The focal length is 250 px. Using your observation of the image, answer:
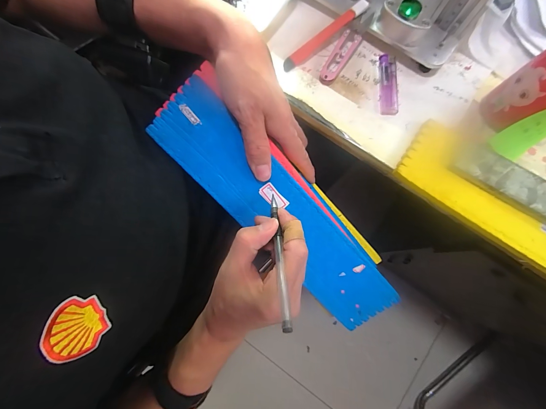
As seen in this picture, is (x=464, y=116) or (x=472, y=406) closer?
(x=464, y=116)

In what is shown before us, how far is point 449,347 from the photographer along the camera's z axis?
81.4 centimetres

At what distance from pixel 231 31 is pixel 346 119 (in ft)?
0.51

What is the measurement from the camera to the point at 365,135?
29.8 centimetres

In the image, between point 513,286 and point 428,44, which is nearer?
point 428,44

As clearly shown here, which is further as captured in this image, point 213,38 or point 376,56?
point 376,56

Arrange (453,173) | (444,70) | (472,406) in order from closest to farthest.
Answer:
(453,173)
(444,70)
(472,406)

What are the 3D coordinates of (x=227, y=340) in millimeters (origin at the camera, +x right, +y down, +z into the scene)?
(-46, 139, 261)

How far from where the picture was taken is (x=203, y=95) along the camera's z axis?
25.5cm

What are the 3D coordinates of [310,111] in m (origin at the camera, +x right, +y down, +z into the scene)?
(0.045, -0.111, 0.305)

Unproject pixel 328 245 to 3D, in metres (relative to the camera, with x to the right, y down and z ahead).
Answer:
(0.065, 0.048, 0.296)

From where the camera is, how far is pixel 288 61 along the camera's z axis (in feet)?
1.04

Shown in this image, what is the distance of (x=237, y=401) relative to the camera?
76.0cm

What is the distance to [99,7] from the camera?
0.24m

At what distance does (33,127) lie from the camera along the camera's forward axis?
15.9cm

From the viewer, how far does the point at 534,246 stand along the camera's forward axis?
25.7 centimetres

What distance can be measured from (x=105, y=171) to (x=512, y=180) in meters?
0.39

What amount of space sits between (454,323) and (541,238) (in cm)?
75.0

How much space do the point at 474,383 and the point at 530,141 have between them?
0.94m

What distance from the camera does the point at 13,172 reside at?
139 millimetres

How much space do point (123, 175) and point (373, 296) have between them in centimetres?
30.1

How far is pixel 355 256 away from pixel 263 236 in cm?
12.8

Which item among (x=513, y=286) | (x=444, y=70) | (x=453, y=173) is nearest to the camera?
(x=453, y=173)
